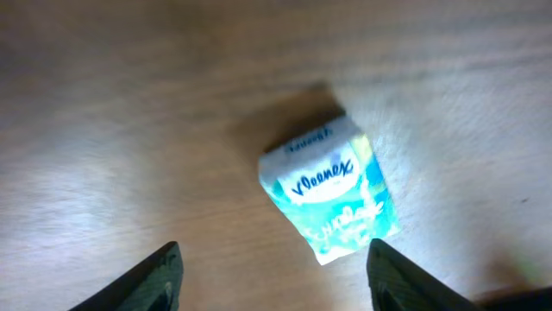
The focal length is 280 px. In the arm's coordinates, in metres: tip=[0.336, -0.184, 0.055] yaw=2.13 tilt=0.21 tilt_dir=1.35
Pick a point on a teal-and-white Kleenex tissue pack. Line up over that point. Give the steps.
Teal-and-white Kleenex tissue pack: at (321, 177)
Going straight down, the gripper lands at: (260, 172)
Error right in the picture ≈ 0.027 m
Error up in the picture ≈ 0.002 m
Picture right, in the arm's axes = (cos(yaw), sin(yaw)) = (cos(2.13), sin(2.13)) = (-0.531, 0.848)
Picture up, in the arm's axes = (-sin(yaw), cos(yaw)) = (-0.848, -0.531)
Move = error right * picture right + error up * picture up = 0.027 * (-0.531, 0.848) + 0.002 * (-0.848, -0.531) = (-0.016, 0.022) m
Goal = tip + move = (0.336, -0.184) + (-0.016, 0.022) = (0.320, -0.162) m
Length of the move = sqrt((-0.016)^2 + 0.022^2) = 0.027 m
Lined up before the move (within 0.02 m)? 0.027 >= 0.02, so no
